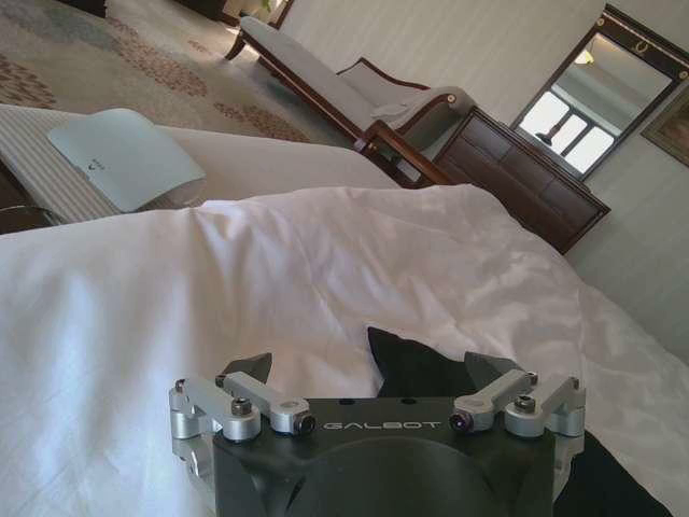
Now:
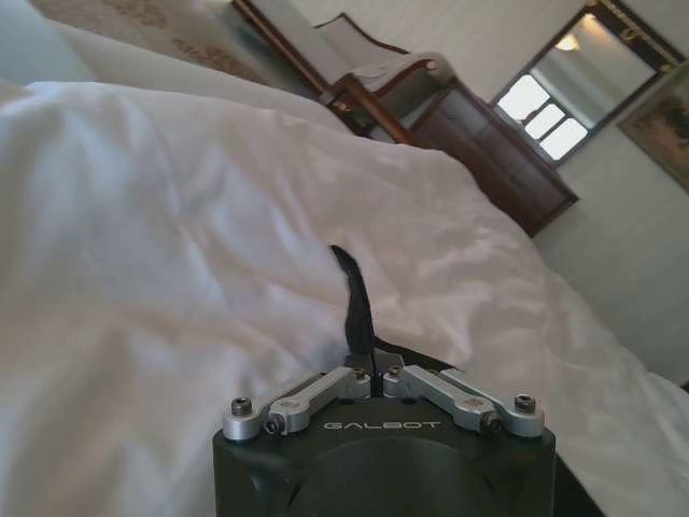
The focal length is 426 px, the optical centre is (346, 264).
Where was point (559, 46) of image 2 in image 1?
[575, 62]
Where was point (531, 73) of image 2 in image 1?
[550, 90]
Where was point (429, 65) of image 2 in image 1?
[448, 98]
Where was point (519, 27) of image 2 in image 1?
[531, 52]
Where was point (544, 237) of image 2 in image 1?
[578, 251]
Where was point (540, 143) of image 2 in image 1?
[566, 157]
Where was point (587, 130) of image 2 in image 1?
[613, 138]
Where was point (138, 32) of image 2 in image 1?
[187, 103]
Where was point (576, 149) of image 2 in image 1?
[603, 159]
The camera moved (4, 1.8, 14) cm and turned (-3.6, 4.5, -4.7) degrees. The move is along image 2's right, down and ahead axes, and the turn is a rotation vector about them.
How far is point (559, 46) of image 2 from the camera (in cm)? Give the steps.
Match in image 1: (575, 62)
Lens distortion: small
With the camera's turn undone = (575, 62) rotated by (3.6, -4.5, 4.7) degrees = (556, 55)
Shift in y = 55 - 46 = 9 px, too small to triangulate
Depth ≈ 292.3 cm
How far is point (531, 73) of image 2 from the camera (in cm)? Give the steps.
Match in image 1: (550, 90)
Lens distortion: small
With the camera's turn undone = (550, 90) rotated by (3.6, -4.5, 4.7) degrees = (529, 81)
Shift in y = 81 - 73 = 8 px, too small to triangulate
Depth ≈ 302.6 cm
